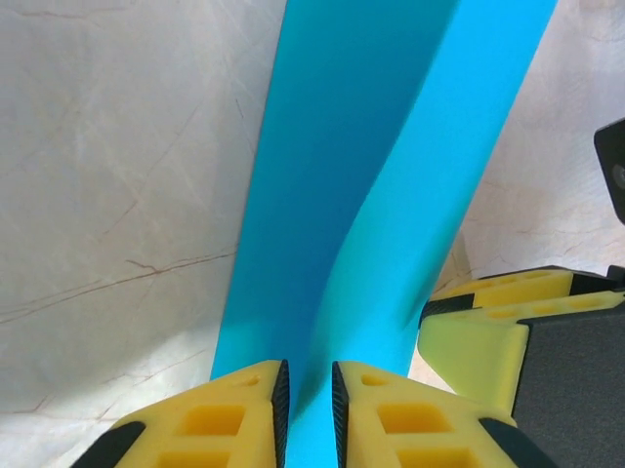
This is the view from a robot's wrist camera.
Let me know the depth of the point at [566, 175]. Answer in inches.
8.4

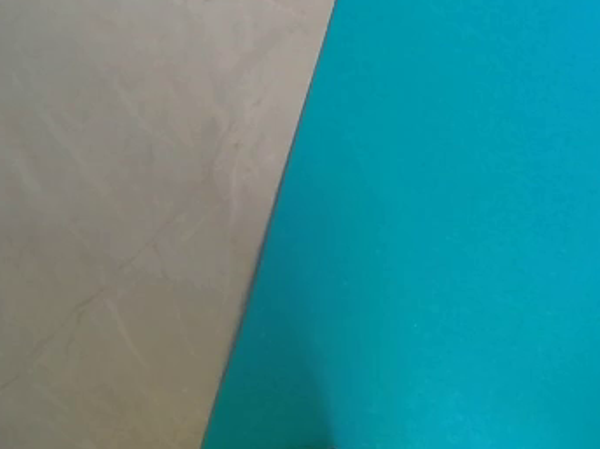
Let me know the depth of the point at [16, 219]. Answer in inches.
2.6

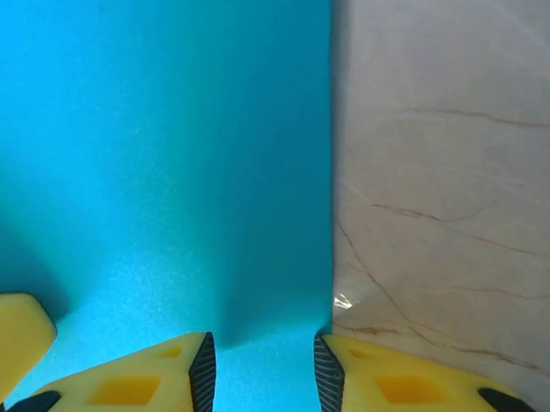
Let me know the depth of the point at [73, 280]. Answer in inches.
4.2

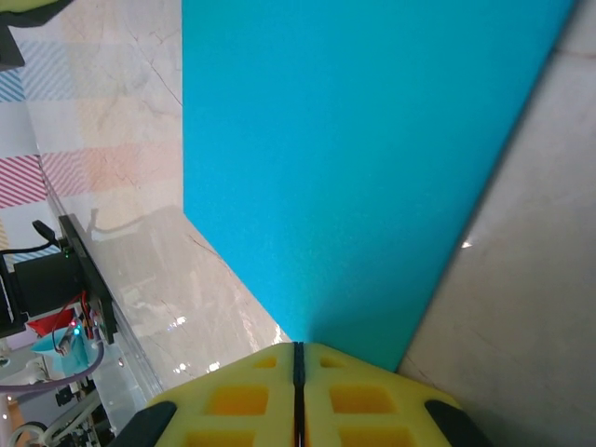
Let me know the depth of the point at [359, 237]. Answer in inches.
2.8

